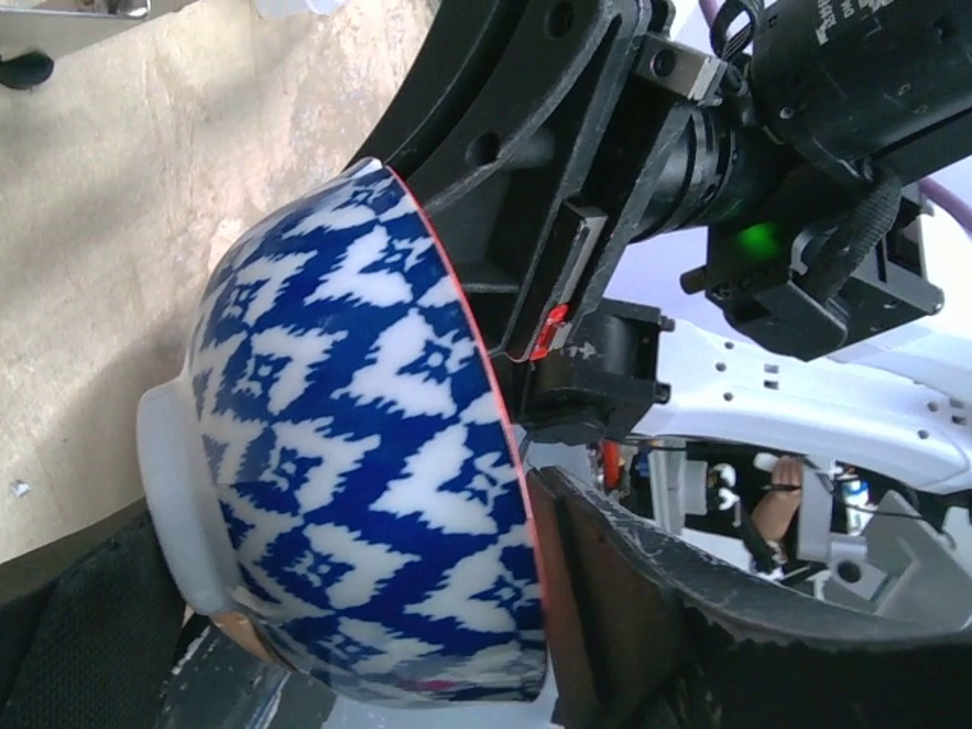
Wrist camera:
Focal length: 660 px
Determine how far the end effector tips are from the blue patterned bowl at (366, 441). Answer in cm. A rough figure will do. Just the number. 5
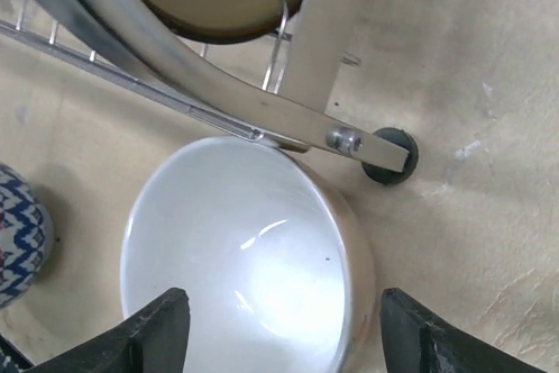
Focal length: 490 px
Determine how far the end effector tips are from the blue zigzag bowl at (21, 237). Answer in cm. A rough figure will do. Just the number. 23
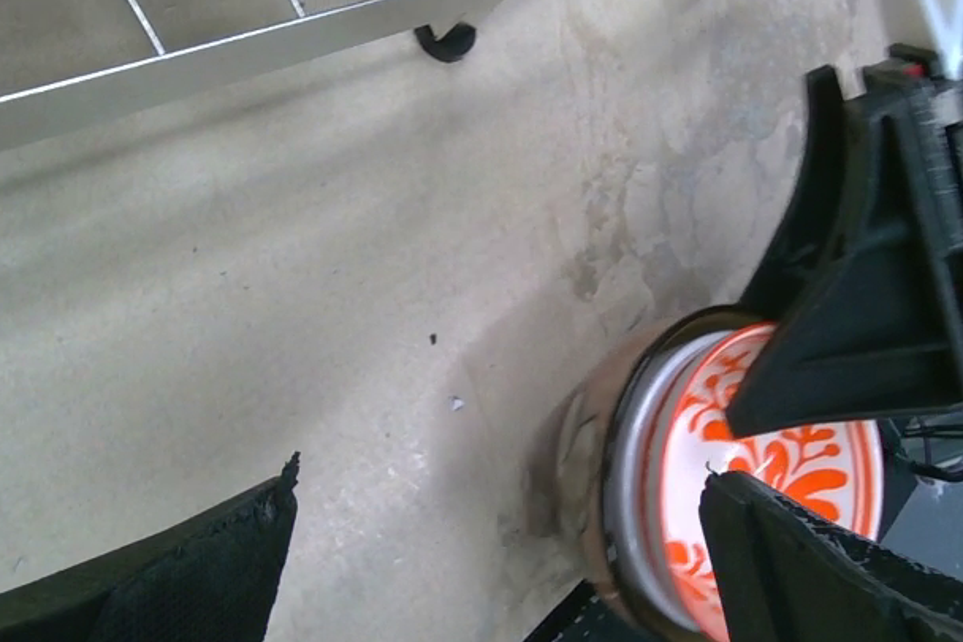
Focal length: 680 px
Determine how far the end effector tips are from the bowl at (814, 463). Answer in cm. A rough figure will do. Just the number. 16
